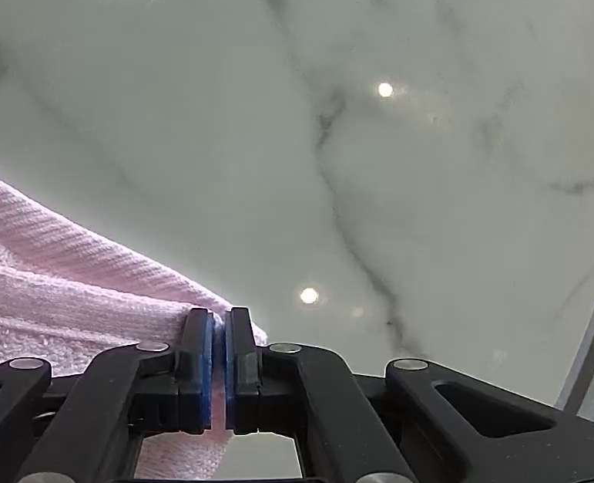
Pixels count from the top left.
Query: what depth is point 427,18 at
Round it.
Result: 18 cm.
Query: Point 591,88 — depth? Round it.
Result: 23 cm.
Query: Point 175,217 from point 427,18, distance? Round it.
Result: 11 cm.
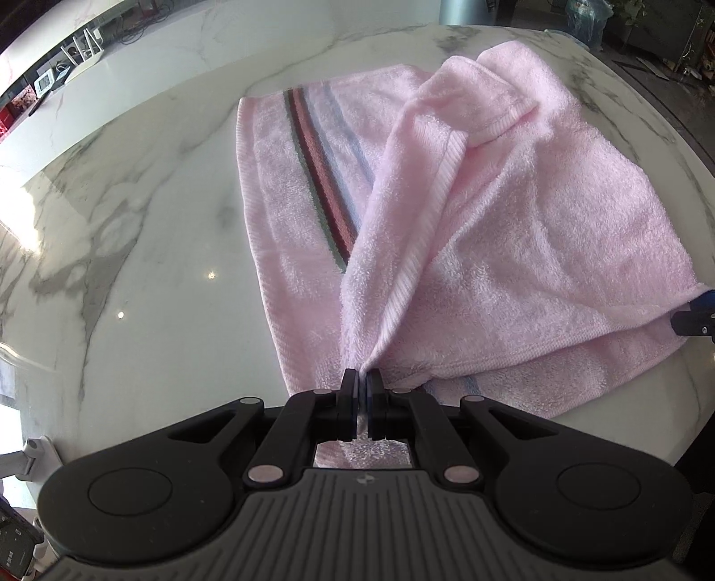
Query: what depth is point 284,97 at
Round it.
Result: 25 cm.
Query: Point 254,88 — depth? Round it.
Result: 27 cm.
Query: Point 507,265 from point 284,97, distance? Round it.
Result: 24 cm.
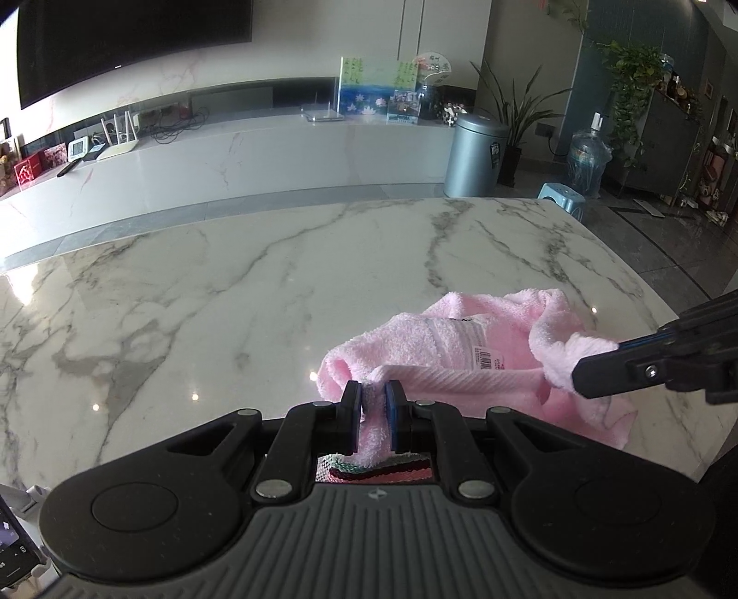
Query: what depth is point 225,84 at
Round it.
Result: 112 cm.
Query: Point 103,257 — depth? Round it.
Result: 36 cm.
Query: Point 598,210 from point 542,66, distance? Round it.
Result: 93 cm.
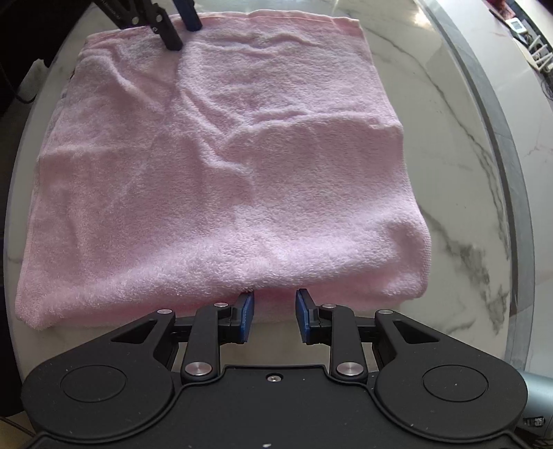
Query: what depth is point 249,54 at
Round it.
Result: 19 cm.
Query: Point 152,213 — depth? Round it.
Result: 16 cm.
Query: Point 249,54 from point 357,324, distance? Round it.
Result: 23 cm.
